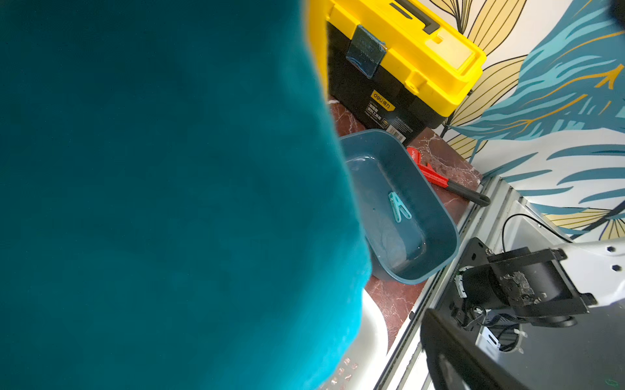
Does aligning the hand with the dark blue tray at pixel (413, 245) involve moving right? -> Yes
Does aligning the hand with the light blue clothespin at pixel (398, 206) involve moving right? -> Yes
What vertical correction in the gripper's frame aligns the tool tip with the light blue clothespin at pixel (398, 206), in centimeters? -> Move 11.9 centimeters down.
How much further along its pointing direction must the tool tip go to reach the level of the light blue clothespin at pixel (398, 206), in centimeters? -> The light blue clothespin at pixel (398, 206): 29.9 centimeters.
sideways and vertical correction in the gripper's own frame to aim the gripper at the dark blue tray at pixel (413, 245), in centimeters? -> Go 18.6 centimeters right and 17.2 centimeters down.
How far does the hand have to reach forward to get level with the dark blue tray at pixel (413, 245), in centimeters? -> 25.5 centimeters or so.
